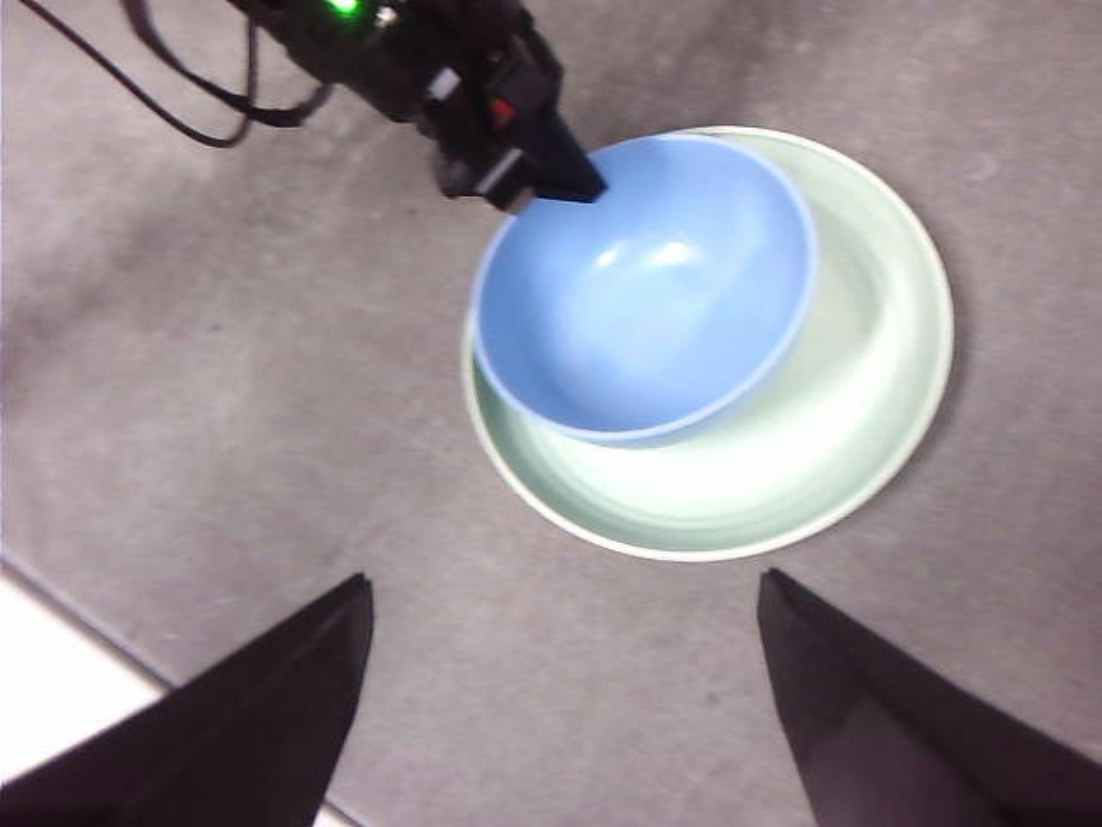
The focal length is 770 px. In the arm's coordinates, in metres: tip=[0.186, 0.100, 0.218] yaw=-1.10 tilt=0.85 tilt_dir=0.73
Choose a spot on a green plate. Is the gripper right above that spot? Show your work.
Green plate: pixel (835, 422)
Going straight down, the gripper lands at: (710, 704)
Offset right in the image ≈ 0.060 m
Offset up in the image ≈ 0.109 m
Image right, in the arm's axes = (cos(yaw), sin(yaw)) = (cos(-1.10), sin(-1.10)) = (0.454, -0.891)
Image up, in the arm's axes = (-sin(yaw), cos(yaw)) = (0.891, 0.454)
Move = offset right × image right + offset up × image up = 0.060 × (0.454, -0.891) + 0.109 × (0.891, 0.454) = (0.124, -0.004) m
Target = tip + move = (0.186, 0.100) + (0.124, -0.004) = (0.310, 0.096) m
Distance to move = √(0.124² + (-0.004)²) = 0.124 m
Lined up (within 0.02 m)? 0.124 ≥ 0.02, so no
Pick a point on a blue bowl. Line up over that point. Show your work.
Blue bowl: pixel (632, 310)
Going straight down, the gripper lands at: (710, 704)
Offset right in the image ≈ -0.021 m
Offset up in the image ≈ 0.168 m
Image right, in the arm's axes = (cos(yaw), sin(yaw)) = (cos(-1.10), sin(-1.10)) = (0.454, -0.891)
Image up, in the arm's axes = (-sin(yaw), cos(yaw)) = (0.891, 0.454)
Move = offset right × image right + offset up × image up = -0.021 × (0.454, -0.891) + 0.168 × (0.891, 0.454) = (0.140, 0.095) m
Target = tip + move = (0.186, 0.100) + (0.140, 0.095) = (0.326, 0.195) m
Distance to move = √(0.140² + 0.095²) = 0.169 m
Lined up before the move (within 0.02 m)? 0.169 ≥ 0.02, so no
